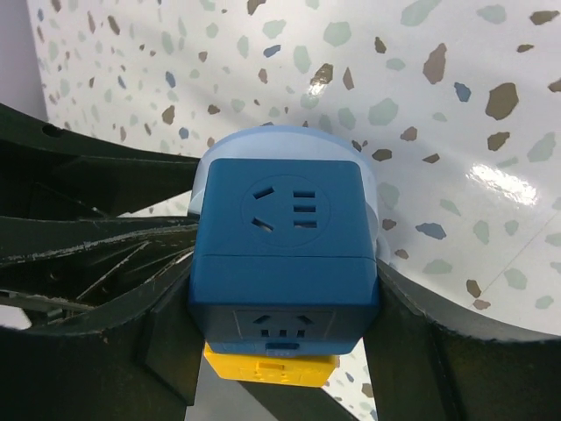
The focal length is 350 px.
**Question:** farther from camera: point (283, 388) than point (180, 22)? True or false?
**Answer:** true

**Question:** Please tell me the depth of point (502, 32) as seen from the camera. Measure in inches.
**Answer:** 6.7

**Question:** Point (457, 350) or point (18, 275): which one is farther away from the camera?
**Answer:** point (18, 275)

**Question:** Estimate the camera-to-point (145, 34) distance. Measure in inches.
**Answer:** 12.7

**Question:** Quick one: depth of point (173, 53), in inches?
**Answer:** 12.3

